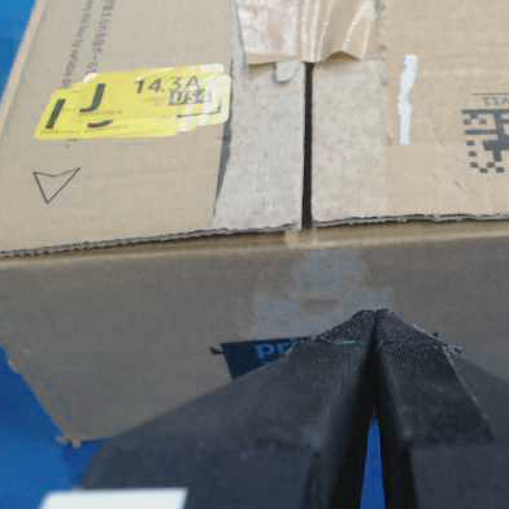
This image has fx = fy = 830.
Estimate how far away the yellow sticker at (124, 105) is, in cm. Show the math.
Physical span ≈ 6.1 cm
Endpoints: (45, 111), (230, 97)
Span in the image = √((230 - 45)² + (111 - 97)²) = 186 px
Depth = focal length · physical span / span in the image = 830 · 6.1 / 186 = 27.2 cm
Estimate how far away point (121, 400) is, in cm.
28.7
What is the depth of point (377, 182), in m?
0.25
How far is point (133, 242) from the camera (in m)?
0.23
